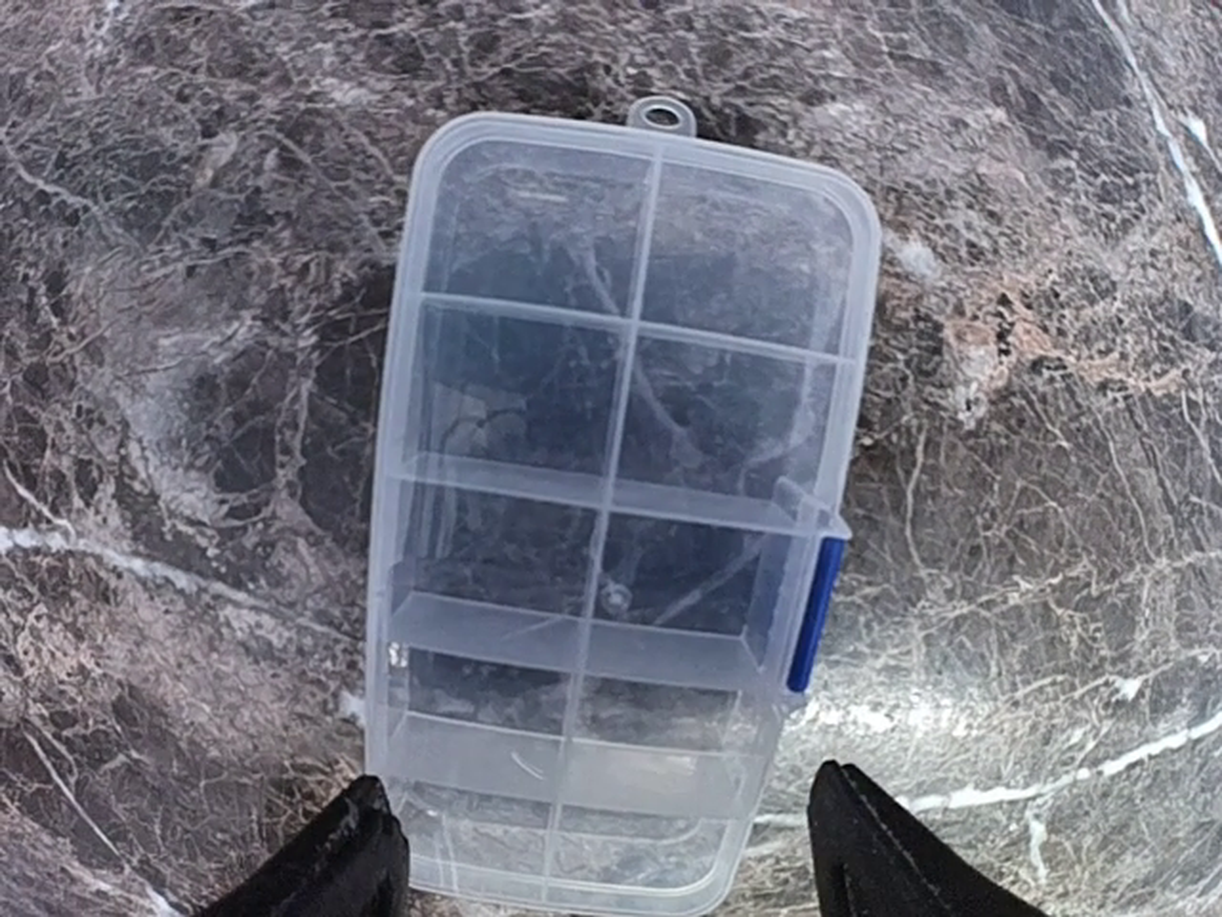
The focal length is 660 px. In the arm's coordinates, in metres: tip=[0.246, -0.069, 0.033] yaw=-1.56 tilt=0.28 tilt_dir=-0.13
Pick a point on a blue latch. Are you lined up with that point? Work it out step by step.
Blue latch: at (814, 612)
Spot straight below the gripper: (605, 733)
Offset right in the picture: about 0.030 m
Offset up in the picture: about 0.031 m
Picture right, in the arm's axes = (cos(yaw), sin(yaw)) = (cos(-1.56), sin(-1.56)) = (0.011, -1.000)
Picture up, in the arm's axes = (-sin(yaw), cos(yaw)) = (1.000, 0.011)
Move = offset right * picture right + offset up * picture up = 0.030 * (0.011, -1.000) + 0.031 * (1.000, 0.011) = (0.031, -0.030) m
New position = tip + move = (0.246, -0.069) + (0.031, -0.030) = (0.277, -0.099) m
Distance to move = sqrt(0.031^2 + (-0.030)^2) = 0.043 m
Lined up (within 0.02 m)? 0.043 >= 0.02, so no
